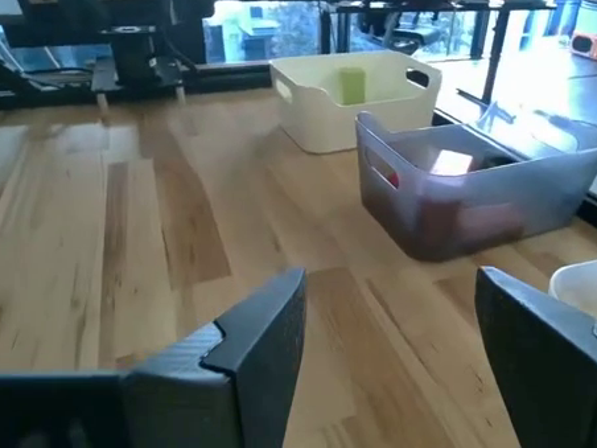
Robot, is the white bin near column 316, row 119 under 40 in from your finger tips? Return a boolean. true
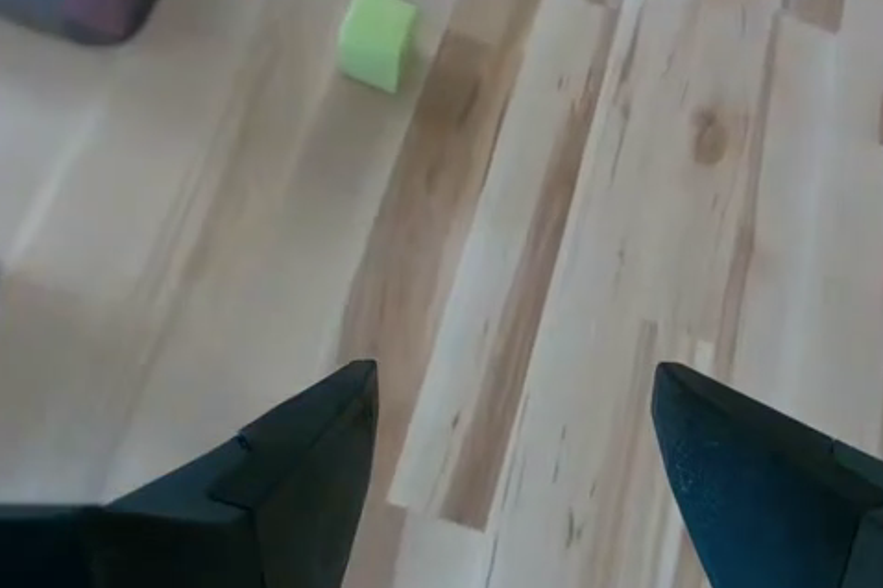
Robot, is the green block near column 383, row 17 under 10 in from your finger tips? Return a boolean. true
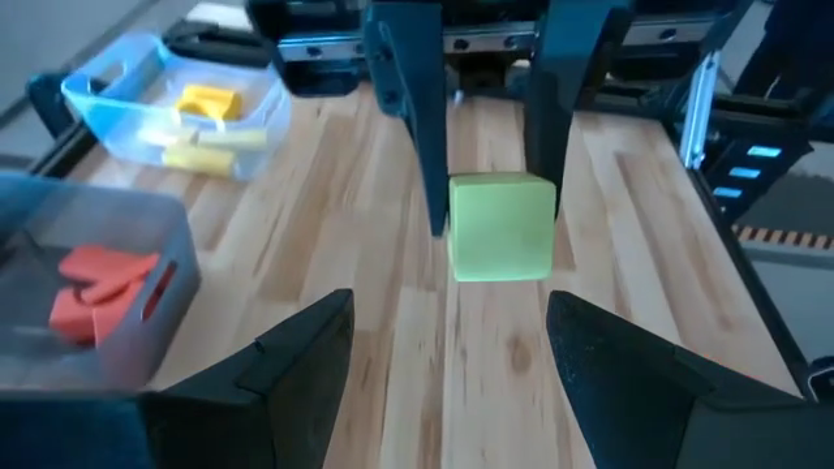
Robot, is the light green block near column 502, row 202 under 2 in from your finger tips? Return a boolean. true
